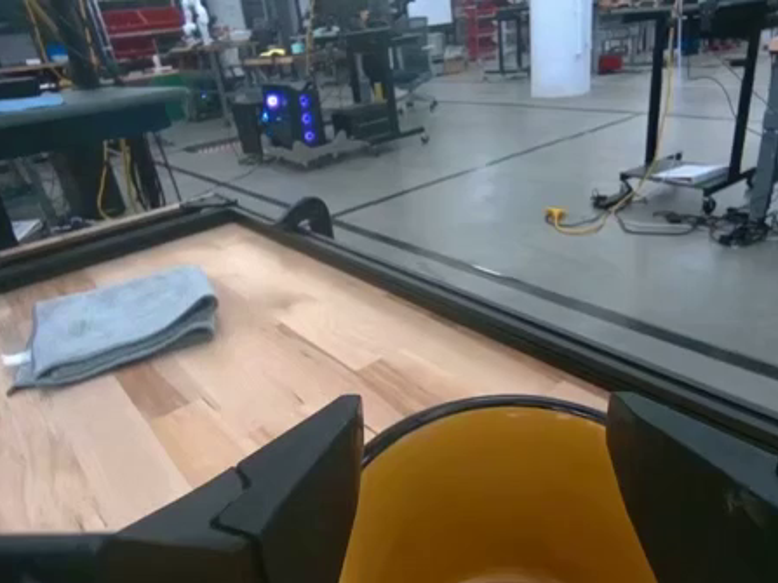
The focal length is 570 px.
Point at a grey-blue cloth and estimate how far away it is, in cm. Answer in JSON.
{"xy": [107, 328], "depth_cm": 47.7}
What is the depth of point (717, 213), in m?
2.871
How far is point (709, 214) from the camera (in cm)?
285.6
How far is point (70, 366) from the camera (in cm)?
43.7
